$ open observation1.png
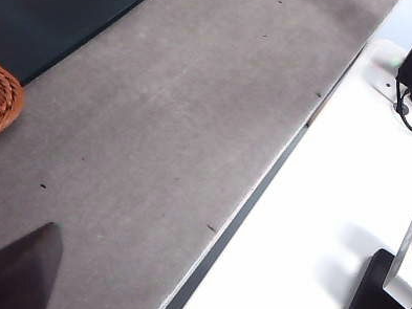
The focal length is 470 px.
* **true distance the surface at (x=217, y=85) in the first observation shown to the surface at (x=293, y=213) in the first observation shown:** 6.7 inches
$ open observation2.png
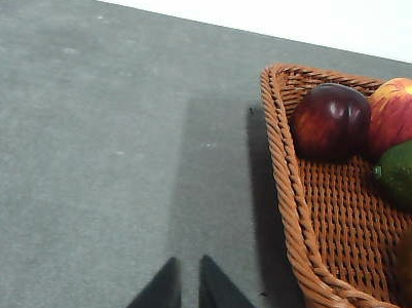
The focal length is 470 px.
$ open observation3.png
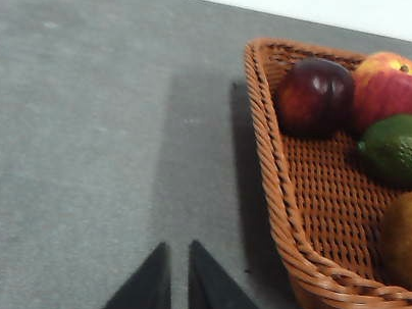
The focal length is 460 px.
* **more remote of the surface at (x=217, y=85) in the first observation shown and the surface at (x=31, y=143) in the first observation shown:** the surface at (x=217, y=85) in the first observation shown
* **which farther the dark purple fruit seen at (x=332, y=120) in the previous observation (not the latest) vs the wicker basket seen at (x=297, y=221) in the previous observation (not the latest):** the dark purple fruit
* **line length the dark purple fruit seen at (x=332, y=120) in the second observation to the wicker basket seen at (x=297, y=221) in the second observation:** 5.8 inches
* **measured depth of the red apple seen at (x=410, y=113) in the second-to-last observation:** 14.7 inches
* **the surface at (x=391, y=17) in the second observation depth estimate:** 27.6 inches
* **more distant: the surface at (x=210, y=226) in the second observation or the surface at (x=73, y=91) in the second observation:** the surface at (x=73, y=91) in the second observation
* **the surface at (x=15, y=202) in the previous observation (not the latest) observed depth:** 11.7 inches
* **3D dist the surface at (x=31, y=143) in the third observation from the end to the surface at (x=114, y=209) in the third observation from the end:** 4.1 inches
